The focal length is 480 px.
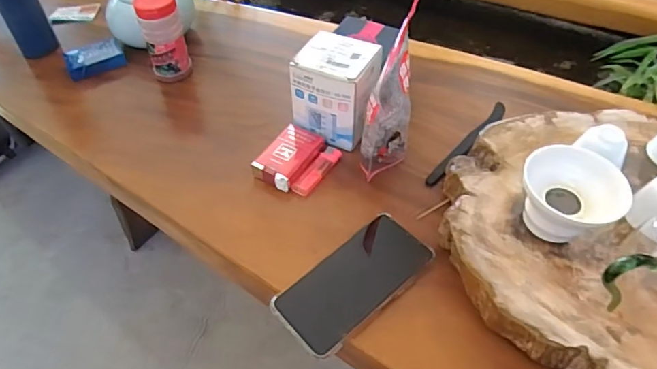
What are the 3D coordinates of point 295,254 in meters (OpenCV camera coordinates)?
(-0.035, 0.072, 0.503)

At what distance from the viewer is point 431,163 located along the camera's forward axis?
58.5 cm

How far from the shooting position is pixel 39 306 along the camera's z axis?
3.803 ft

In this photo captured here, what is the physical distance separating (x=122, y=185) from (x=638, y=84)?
2.268 feet

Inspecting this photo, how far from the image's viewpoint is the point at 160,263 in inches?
48.97

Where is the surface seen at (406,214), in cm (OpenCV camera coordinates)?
(8.5, 3.3, 54.3)

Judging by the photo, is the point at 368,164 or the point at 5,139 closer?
the point at 368,164

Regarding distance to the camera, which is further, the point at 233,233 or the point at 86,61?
the point at 86,61

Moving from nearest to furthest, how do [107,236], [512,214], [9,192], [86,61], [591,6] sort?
1. [512,214]
2. [86,61]
3. [591,6]
4. [107,236]
5. [9,192]

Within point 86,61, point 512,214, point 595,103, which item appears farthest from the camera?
point 86,61

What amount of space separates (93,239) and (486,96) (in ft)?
3.676

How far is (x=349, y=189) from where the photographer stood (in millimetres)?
574

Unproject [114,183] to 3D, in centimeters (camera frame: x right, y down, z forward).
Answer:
(-26.8, -0.1, 58.1)

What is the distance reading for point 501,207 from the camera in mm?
489

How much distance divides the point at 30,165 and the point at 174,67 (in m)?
1.034

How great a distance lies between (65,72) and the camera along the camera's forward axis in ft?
2.361

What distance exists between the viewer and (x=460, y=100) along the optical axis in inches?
25.68

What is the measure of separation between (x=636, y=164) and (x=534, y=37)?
41.7cm

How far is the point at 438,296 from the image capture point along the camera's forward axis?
475mm

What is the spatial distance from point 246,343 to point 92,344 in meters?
0.364

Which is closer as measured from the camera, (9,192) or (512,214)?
(512,214)

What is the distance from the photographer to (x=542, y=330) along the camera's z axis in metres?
0.408

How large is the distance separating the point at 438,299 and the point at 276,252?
166 mm
